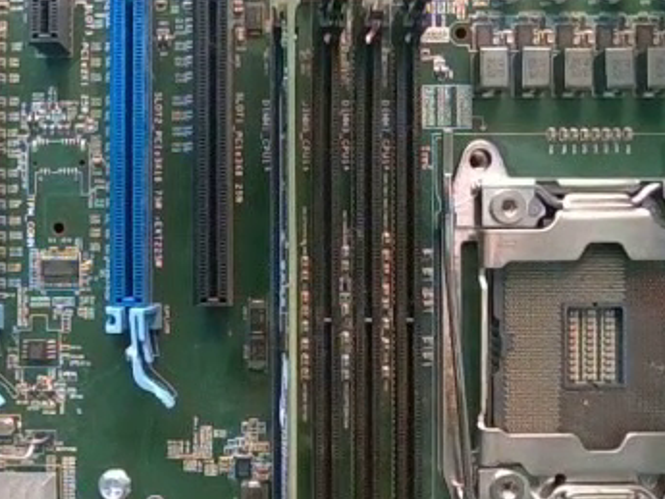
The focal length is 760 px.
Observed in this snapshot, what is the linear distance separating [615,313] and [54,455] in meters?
0.147

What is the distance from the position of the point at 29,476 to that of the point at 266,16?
5.18 inches

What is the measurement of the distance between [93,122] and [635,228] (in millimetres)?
138

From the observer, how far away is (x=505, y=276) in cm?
19.5

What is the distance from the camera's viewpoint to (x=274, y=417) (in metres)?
0.191

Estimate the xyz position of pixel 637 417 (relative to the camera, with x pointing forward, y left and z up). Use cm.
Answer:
(19.8, -7.6, -4.2)

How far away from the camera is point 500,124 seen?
0.200 meters

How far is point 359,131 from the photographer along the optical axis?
194mm

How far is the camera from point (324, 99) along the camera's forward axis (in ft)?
0.637

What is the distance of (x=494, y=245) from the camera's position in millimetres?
192

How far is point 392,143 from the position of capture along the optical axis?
0.195 meters

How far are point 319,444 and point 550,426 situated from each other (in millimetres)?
58

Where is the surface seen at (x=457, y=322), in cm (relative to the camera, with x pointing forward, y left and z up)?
(19.5, -3.1, -1.9)

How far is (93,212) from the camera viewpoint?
0.622 feet

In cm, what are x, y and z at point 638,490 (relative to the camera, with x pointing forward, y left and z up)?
(19.6, -7.6, -6.0)

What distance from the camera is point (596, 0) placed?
20.3cm

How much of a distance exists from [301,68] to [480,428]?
0.331ft

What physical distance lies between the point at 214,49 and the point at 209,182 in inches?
1.30
